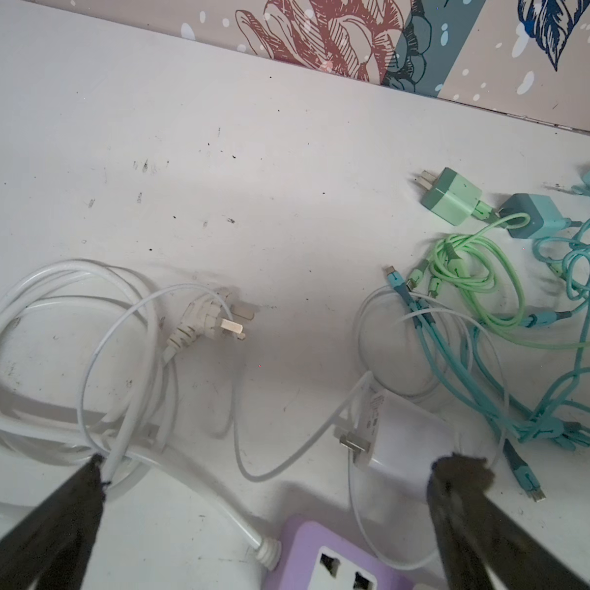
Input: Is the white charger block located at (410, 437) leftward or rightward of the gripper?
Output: Easy: right.
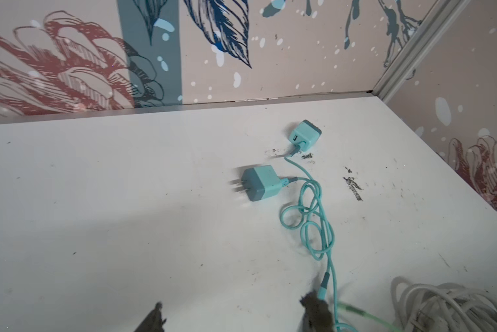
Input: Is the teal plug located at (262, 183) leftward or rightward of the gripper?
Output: Easy: right.
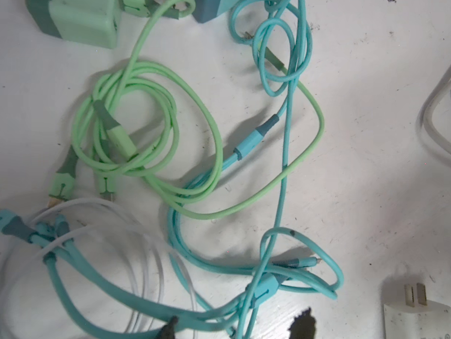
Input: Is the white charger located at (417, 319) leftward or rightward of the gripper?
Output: Easy: right.
